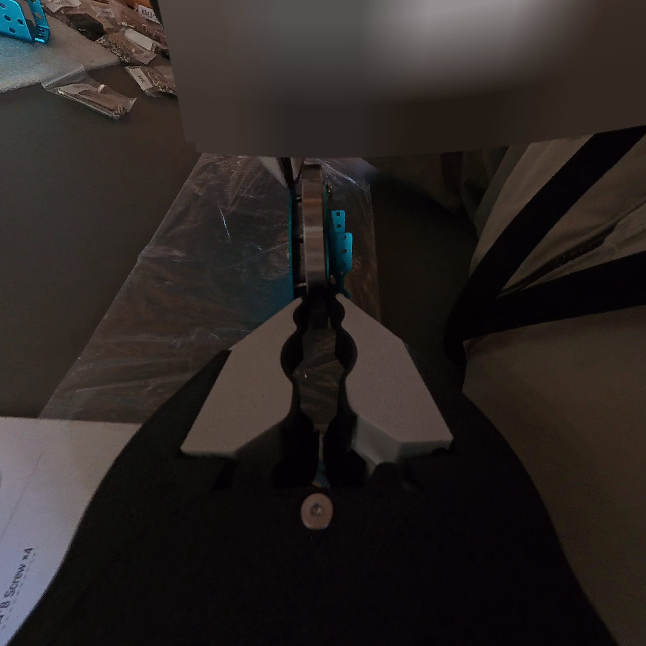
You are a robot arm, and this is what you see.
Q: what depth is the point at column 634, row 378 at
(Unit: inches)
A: ~5.6 in
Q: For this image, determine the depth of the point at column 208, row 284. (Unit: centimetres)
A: ~18.1 cm
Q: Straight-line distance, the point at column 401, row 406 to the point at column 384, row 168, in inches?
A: ~13.4 in
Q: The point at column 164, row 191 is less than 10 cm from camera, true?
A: no
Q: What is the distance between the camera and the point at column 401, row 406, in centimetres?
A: ~7.5 cm
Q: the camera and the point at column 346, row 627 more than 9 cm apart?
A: no
